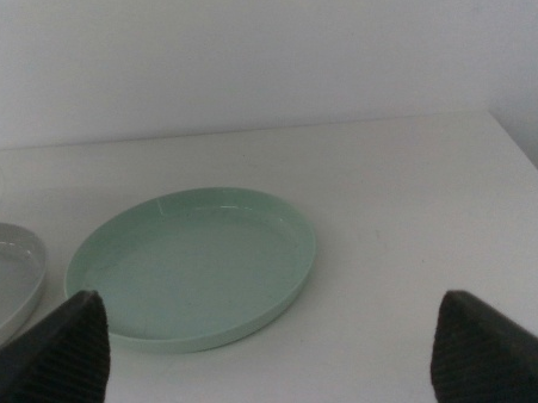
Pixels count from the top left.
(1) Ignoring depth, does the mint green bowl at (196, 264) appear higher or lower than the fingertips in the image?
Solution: higher
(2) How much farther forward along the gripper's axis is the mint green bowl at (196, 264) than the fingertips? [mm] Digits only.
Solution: 263
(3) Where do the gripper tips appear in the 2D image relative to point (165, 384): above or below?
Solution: above
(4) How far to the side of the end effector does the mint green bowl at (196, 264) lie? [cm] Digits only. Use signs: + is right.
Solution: -4.1
